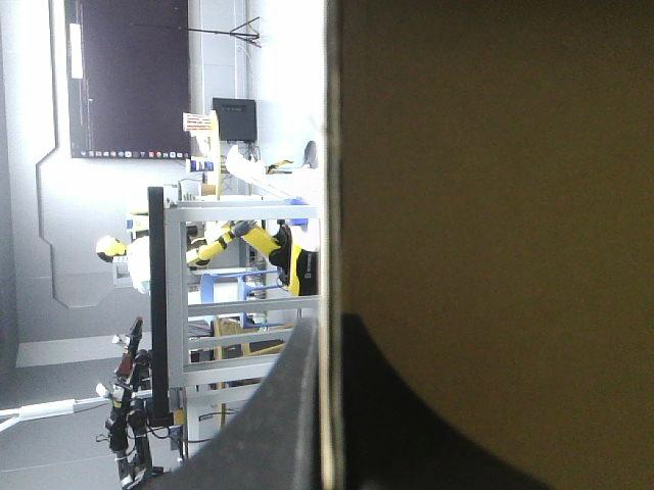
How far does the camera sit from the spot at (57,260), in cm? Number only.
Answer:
501.4
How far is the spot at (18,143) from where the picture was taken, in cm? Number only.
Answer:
482.6
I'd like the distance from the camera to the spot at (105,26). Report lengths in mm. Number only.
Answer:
4916
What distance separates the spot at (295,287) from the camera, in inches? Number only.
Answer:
122.4
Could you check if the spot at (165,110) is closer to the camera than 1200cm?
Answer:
Yes
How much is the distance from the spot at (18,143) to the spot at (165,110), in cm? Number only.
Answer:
136.6
